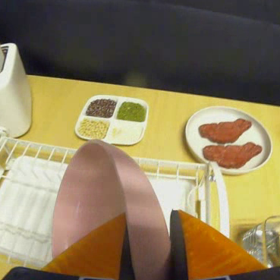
Prompt: I want to know how far the spot at pixel x=83, y=154 is from the camera.
[a] 12.0cm
[b] 23.9cm
[c] 47.3cm
Response: b

Prompt: Tell me the distance between the spot at pixel x=143, y=141 and the spot at pixel x=279, y=279.
[a] 47.3cm
[b] 104.5cm
[c] 70.3cm
[d] 31.8cm
Response: a

Prompt: I'm trying to tell which is farther from the camera, the spot at pixel x=277, y=126 or the spot at pixel x=68, y=261.
[a] the spot at pixel x=68, y=261
[b] the spot at pixel x=277, y=126
Response: b

Prompt: Guess how far the spot at pixel x=143, y=141 is from the lens.
[a] 94.9cm
[b] 53.1cm
Response: b

Prompt: What's the camera's distance to the spot at pixel x=194, y=125?
[a] 228.5cm
[b] 56.4cm
[c] 113.5cm
[d] 460.1cm
Response: b

Prompt: What's the camera's distance to the spot at pixel x=251, y=121?
[a] 56.5cm
[b] 100.1cm
Response: a

